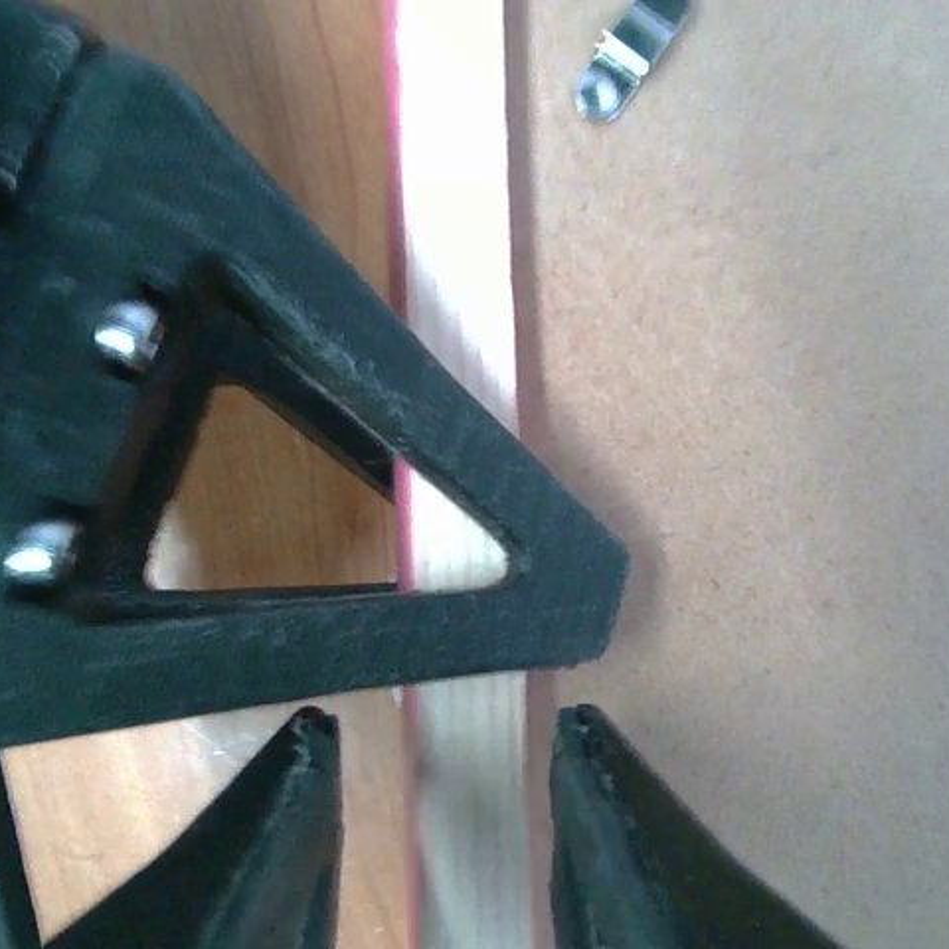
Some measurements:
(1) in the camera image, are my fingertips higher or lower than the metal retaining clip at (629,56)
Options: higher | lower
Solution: lower
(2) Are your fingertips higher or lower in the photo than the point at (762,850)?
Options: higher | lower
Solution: higher
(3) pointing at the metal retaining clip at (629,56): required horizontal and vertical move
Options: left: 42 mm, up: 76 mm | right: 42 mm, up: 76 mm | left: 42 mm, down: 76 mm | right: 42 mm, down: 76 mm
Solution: right: 42 mm, up: 76 mm
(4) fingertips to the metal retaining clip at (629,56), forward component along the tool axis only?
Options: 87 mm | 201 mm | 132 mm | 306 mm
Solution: 132 mm
